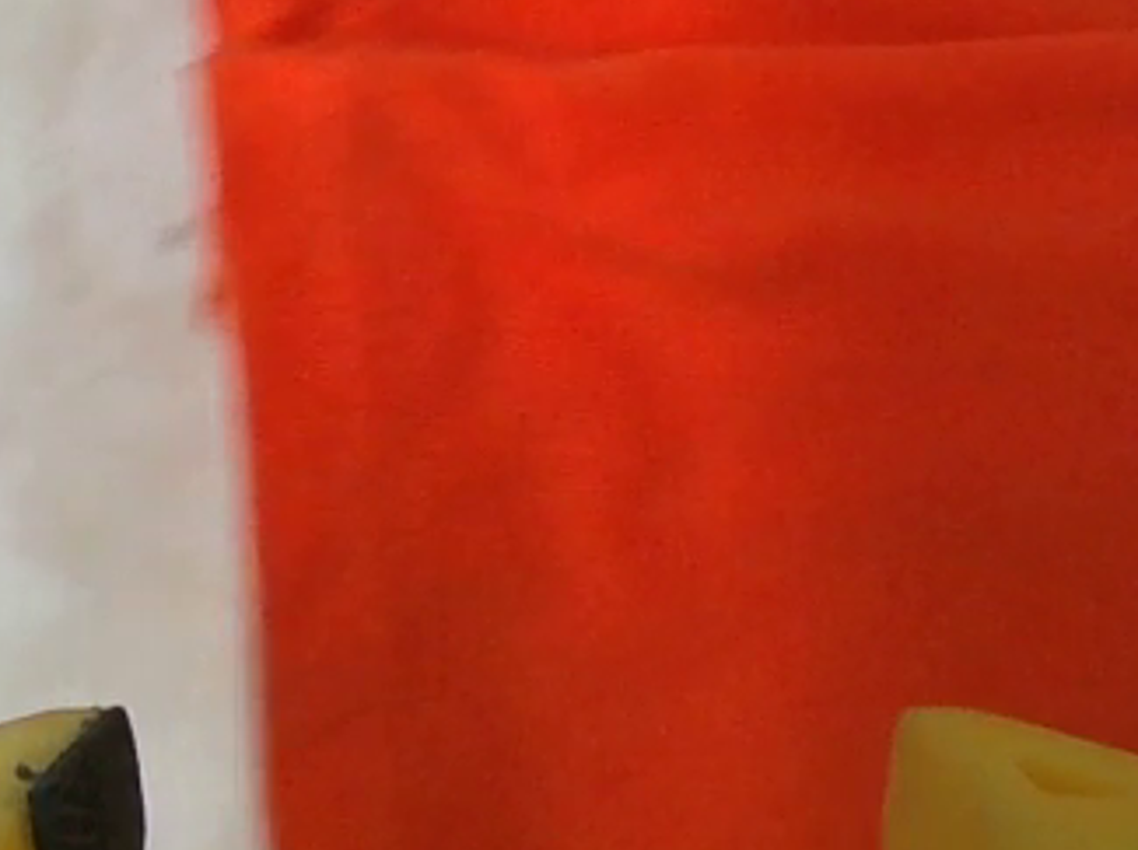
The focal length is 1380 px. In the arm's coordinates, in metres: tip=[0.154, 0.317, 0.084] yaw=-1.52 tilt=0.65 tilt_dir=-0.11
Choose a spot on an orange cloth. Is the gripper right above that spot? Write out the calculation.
Orange cloth: at (1006, 246)
Going straight down, the gripper lands at: (431, 671)
Offset right in the image ≈ 0.074 m
Offset up in the image ≈ 0.052 m
Image right, in the arm's axes = (cos(yaw), sin(yaw)) = (cos(-1.52), sin(-1.52)) = (0.051, -0.999)
Image up, in the arm's axes = (-sin(yaw), cos(yaw)) = (0.999, 0.051)
Move = offset right × image right + offset up × image up = 0.074 × (0.051, -0.999) + 0.052 × (0.999, 0.051) = (0.056, -0.071) m
Target = tip + move = (0.154, 0.317) + (0.056, -0.071) = (0.210, 0.246) m
Length of the move = √(0.056² + (-0.071)²) = 0.090 m
Lined up (within 0.02 m)? 0.090 ≥ 0.02, so no
